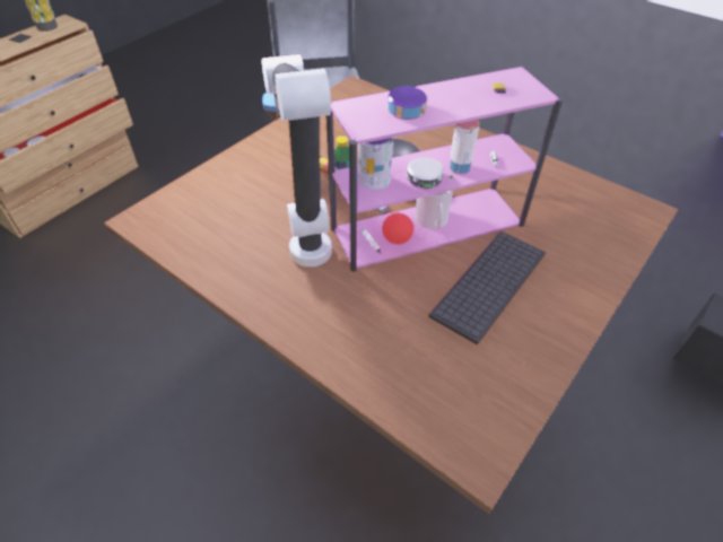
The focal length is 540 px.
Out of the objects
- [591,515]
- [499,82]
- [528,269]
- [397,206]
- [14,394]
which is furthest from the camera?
[14,394]

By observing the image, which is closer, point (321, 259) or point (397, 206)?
point (321, 259)

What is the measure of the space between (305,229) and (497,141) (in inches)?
22.03

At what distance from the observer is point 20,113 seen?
92.04 inches

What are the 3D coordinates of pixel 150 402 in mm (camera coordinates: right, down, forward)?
(-805, 503, 2080)

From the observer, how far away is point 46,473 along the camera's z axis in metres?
1.89

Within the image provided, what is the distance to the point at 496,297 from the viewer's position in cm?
129.9

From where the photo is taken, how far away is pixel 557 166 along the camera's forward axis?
5.490ft

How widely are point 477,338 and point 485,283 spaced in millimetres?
166

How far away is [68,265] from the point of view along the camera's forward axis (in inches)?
100.65

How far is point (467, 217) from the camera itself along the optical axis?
1500mm

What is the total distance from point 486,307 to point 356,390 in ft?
1.21

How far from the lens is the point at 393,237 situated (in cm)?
137.9

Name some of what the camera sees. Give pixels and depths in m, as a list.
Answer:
- can (425,173): 1.273 m
- jar (375,164): 1.222 m

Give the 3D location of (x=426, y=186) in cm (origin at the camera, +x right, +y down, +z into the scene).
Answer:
(15.3, -19.8, 127.9)

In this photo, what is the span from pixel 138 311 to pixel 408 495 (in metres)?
1.38

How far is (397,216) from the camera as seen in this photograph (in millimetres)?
1385

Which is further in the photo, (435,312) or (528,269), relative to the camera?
(528,269)
